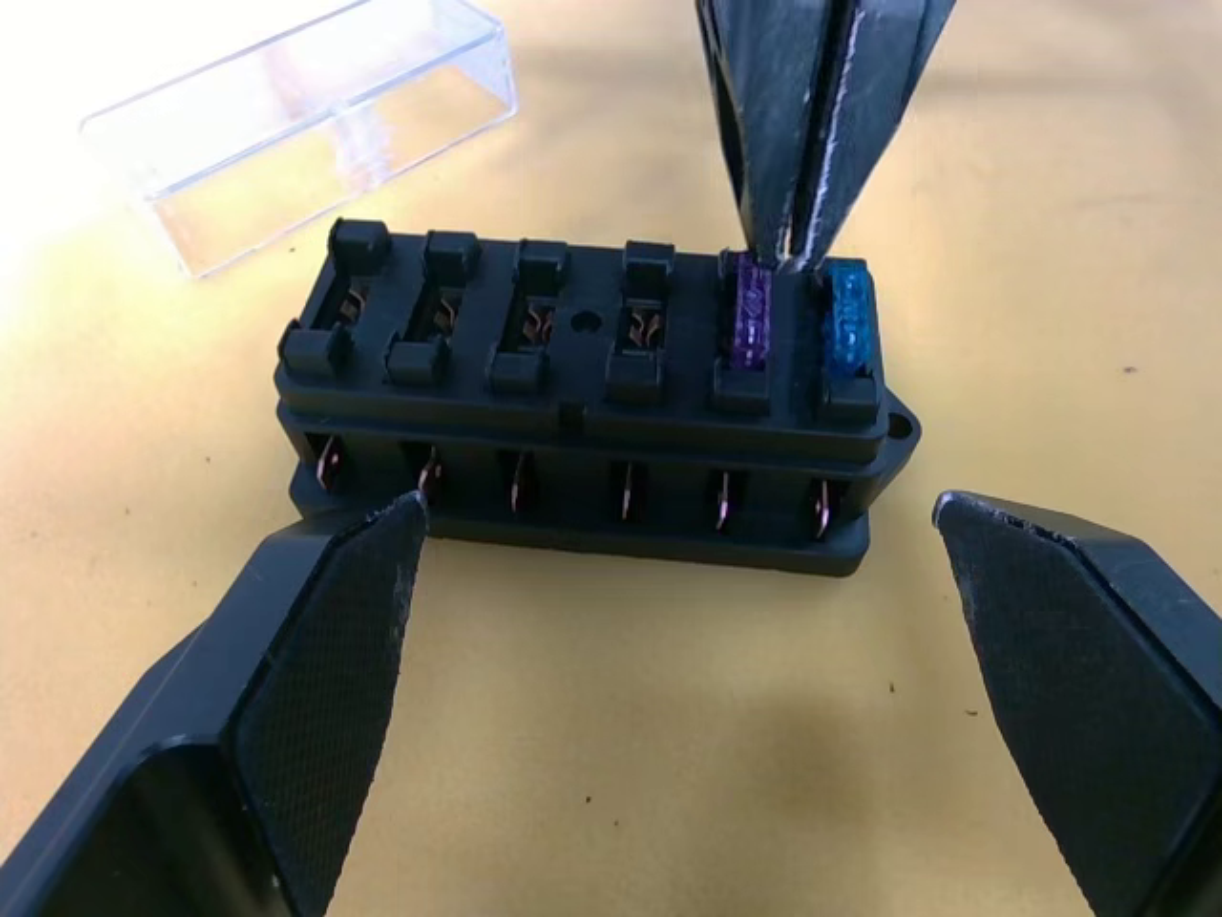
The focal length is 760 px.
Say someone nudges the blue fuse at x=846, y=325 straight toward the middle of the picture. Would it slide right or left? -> left
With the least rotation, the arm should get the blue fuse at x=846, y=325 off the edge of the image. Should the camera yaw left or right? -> left
